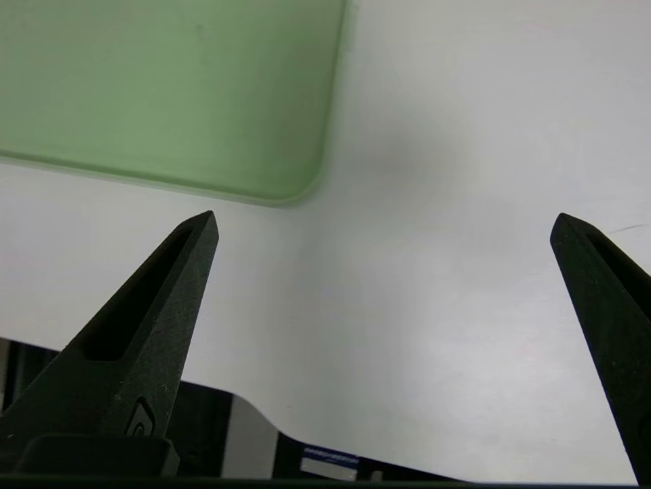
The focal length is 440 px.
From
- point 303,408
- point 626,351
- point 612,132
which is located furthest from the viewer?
point 303,408

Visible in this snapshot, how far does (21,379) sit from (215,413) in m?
0.162

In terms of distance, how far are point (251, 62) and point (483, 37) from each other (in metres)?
0.159

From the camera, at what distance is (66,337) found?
35.4 centimetres

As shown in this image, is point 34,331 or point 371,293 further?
point 34,331

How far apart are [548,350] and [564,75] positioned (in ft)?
0.584

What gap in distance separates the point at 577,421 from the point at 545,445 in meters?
0.027

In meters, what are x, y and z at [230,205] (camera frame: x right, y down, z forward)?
(-0.068, -0.028, 0.321)

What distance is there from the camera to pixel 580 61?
272mm

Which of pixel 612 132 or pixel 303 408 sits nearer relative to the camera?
pixel 612 132

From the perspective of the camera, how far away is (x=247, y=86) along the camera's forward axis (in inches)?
12.37

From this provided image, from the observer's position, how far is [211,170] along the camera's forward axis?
1.058 feet

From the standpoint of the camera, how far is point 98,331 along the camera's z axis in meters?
0.081

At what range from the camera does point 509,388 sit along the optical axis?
28.9cm

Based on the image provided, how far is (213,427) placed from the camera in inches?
15.39

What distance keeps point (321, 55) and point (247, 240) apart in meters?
0.139

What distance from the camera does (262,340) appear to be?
32.2cm

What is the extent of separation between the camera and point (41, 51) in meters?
0.344

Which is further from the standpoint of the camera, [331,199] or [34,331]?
[34,331]

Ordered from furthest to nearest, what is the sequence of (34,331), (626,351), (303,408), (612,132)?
(34,331)
(303,408)
(612,132)
(626,351)

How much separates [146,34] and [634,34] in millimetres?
331

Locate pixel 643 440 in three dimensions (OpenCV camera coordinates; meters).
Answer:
(0.057, 0.035, 0.076)

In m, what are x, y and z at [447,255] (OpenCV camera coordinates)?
(0.083, 0.008, 0.293)
